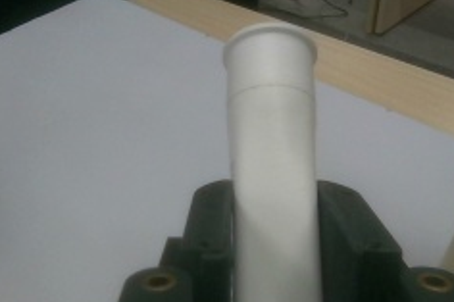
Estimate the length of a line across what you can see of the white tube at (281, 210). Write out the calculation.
Physical span ~ 1.8 cm
Opposite edges: (235, 212), (316, 210)
Span in pixels = sqrt((316 - 235)**2 + (212 - 210)**2) = 81 px
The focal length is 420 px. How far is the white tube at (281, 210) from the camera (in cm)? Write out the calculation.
Distance = focal length * physical span / span in pixels = 420 * 1.8 / 81 = 9.3 cm
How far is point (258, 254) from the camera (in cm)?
9.0
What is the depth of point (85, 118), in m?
0.340
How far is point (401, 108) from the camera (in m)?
0.342
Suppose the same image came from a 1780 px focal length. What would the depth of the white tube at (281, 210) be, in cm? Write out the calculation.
Distance = focal length * physical span / span in pixels = 1780 * 1.8 / 81 = 39.6 cm
